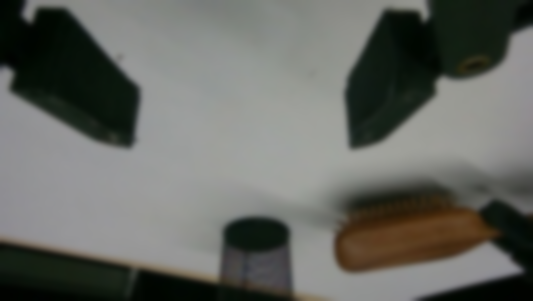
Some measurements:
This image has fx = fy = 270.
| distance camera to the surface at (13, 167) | 243 mm |
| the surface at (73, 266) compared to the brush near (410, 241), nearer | the brush near (410, 241) |
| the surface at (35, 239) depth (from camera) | 344 mm |
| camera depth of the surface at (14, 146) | 223 mm |
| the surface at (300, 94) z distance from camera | 190 mm |
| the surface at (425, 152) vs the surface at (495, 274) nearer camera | the surface at (425, 152) |
